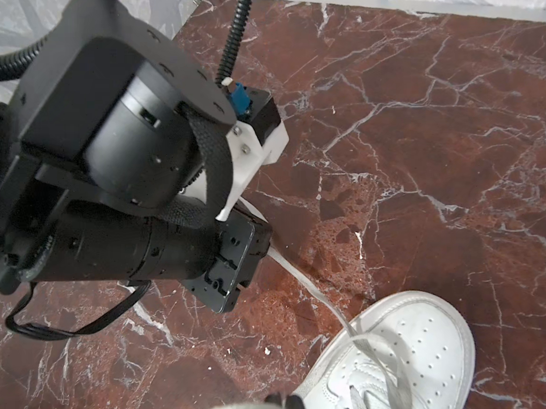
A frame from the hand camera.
camera range to the spot at pixel (321,254): 32.2cm
measured distance the spot at pixel (237,104) to the spot at pixel (338,159): 16.6cm
deeper object, the spot at pixel (166,248) vs the spot at pixel (56,263): the spot at pixel (166,248)
camera-nearest of the spot at pixel (338,159) and the spot at pixel (237,104): the spot at pixel (237,104)
camera-to-spot at pixel (264,108) distance: 23.3cm
estimated depth of the spot at pixel (278,143): 25.8cm
direct distance the spot at pixel (264,108)–the spot at pixel (166,248): 11.3cm
